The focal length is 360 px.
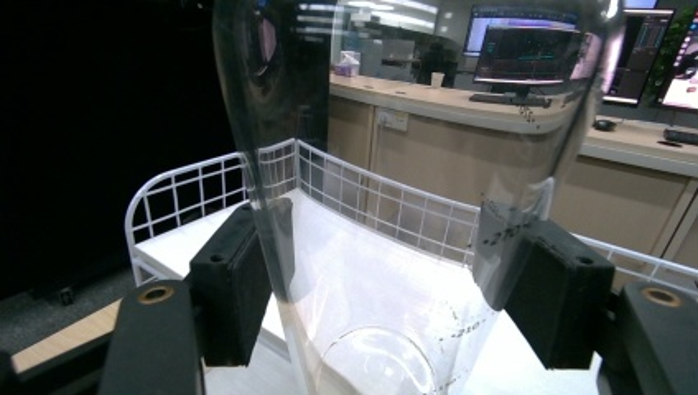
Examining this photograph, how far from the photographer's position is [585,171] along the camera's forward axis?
1274mm

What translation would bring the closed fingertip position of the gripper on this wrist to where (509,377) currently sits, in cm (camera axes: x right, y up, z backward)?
(7.9, -9.2, -8.1)

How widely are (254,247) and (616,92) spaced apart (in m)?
1.889

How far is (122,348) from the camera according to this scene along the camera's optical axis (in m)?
0.052

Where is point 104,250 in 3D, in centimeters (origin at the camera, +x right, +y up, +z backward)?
(-91.2, -20.1, -132.8)

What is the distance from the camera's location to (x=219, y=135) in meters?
1.589

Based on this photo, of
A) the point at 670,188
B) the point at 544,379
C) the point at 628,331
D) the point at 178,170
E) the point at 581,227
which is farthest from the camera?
the point at 581,227

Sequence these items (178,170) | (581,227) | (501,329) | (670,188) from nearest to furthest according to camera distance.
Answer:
(501,329) → (178,170) → (670,188) → (581,227)

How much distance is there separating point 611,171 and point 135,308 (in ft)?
4.977

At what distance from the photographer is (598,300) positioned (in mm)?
69

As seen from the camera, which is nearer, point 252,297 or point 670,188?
point 252,297

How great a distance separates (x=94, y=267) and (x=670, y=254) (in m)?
2.049

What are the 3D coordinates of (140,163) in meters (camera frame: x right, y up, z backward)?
(-0.780, 0.126, -1.338)

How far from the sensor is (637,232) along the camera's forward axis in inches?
49.56

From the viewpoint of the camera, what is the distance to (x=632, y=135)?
130.4 cm

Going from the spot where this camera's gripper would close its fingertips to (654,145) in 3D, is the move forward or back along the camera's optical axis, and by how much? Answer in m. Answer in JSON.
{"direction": "forward", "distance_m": 1.069}

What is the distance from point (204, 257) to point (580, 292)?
73 mm

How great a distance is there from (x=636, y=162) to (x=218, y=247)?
1.472 m

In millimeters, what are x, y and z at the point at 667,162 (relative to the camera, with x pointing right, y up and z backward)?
(1010, 111, -1124)

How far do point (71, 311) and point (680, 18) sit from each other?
8.085 ft

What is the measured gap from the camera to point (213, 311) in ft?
0.233

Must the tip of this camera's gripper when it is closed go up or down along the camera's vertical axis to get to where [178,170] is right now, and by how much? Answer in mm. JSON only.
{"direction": "up", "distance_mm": 29}

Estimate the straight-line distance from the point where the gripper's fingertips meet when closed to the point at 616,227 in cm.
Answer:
152.3

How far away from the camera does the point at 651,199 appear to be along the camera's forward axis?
1.209 metres

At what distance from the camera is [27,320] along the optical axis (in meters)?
1.193

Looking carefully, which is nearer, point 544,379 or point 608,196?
point 544,379
